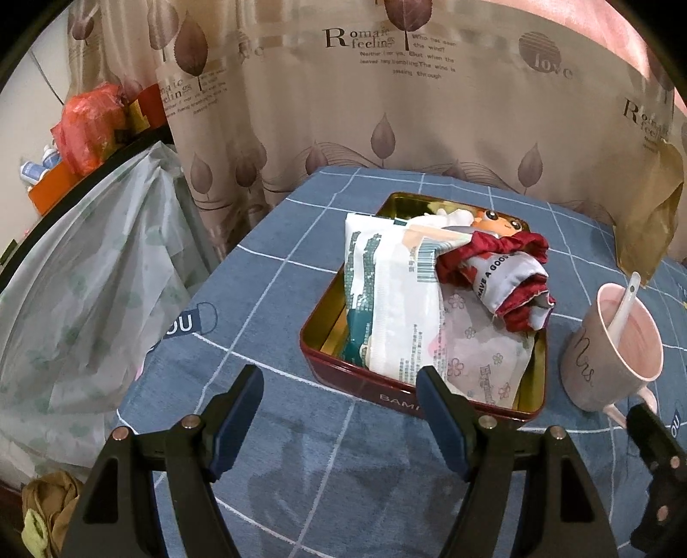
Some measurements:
Q: Measure how much further back the surface at (171, 191) is relative to the surface at (493, 388). Use metres. Digits only.
A: 0.35
Q: Between the surface at (376, 331) and the surface at (336, 320), which is nearer the lens?
A: surface at (376, 331)
Q: What is the depth value of the surface at (322, 125) in metres? Digits only.
A: 0.44
Q: Compute the depth of the surface at (337, 229) in camera coordinates. Use metres. Digits only.
A: 0.34
Q: What's the range from the camera to the surface at (402, 266) in metres? Digits only.
A: 0.15
Q: How far is the surface at (171, 191) from the surface at (322, 125) in metres? Digits only.
A: 0.39
